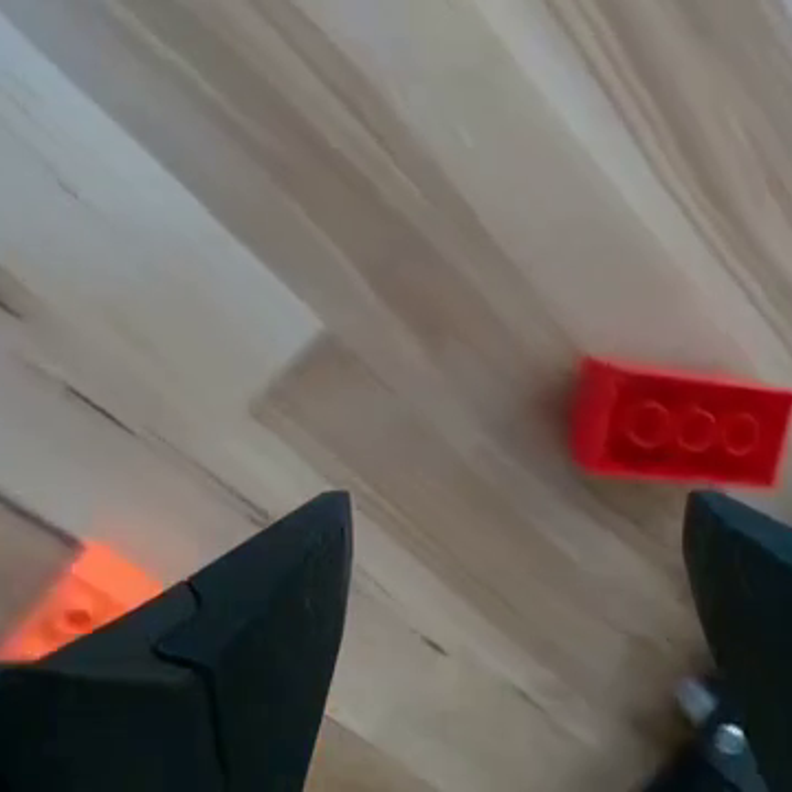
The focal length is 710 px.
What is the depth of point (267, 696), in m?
0.071
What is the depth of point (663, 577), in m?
0.250
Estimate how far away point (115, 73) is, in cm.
16.9
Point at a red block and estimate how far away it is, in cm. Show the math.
Position in the image: (667, 425)
Edge pixels: (575, 412), (784, 445)
Apparent span = √((784 - 575)² + (445 - 412)²) = 212 px
True span ≈ 6.7 cm
Depth = focal length · true span / apparent span = 710 · 6.7 / 212 = 22.4 cm
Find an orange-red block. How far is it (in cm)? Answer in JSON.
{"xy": [104, 586], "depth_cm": 19.6}
